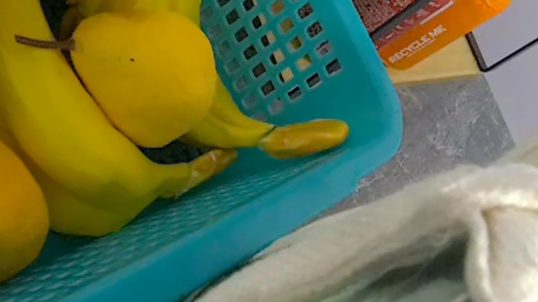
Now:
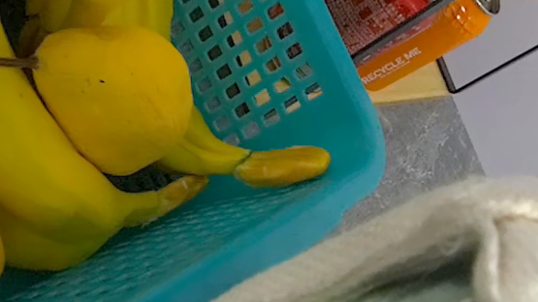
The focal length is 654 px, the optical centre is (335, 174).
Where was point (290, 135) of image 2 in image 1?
[312, 109]
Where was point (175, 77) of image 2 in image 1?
[199, 56]
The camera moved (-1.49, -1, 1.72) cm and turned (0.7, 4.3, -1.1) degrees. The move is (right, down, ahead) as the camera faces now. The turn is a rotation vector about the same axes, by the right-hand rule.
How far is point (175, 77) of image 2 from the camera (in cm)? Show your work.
Match in image 1: (199, 56)
Lens distortion: small, but non-square pixels can throw off triangulation
Estimated depth: about 26.8 cm
